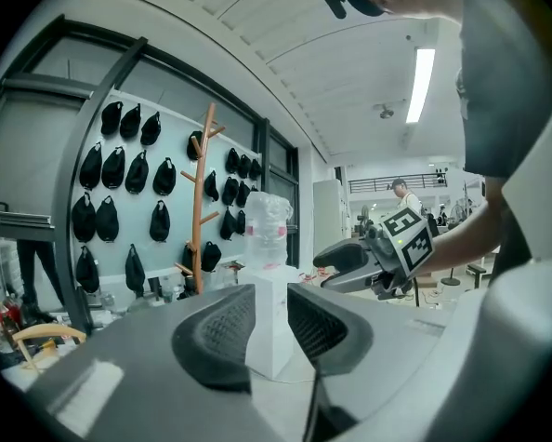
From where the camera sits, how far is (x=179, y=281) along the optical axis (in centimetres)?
99.3

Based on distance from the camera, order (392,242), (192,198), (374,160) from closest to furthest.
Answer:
(392,242), (192,198), (374,160)

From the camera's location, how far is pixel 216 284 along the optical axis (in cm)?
124.1

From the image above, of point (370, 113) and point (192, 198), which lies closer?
point (192, 198)

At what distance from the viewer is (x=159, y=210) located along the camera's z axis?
0.78m

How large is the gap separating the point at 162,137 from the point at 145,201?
494mm

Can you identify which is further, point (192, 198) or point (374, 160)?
point (374, 160)

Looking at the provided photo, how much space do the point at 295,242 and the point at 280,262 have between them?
5.071 feet

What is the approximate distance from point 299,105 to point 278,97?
53.8 centimetres

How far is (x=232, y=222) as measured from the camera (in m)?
1.26

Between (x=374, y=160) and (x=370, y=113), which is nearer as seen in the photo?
(x=370, y=113)

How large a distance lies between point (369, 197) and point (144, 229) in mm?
7042

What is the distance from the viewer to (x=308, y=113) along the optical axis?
193.4cm

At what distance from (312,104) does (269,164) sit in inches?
48.04

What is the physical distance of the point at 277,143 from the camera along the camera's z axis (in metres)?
2.19

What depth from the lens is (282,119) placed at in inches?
69.25

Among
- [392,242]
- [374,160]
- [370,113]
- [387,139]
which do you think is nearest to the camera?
[392,242]

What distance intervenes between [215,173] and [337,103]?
2.08 meters

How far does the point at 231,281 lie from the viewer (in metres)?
1.63

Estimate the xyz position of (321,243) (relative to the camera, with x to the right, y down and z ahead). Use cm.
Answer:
(72.9, 36.5, 220.5)

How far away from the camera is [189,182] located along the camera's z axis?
38.79 inches

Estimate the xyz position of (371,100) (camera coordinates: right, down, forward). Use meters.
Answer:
(1.414, -1.762, 1.415)

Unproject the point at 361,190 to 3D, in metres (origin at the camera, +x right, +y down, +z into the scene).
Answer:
(3.895, -1.363, 5.691)
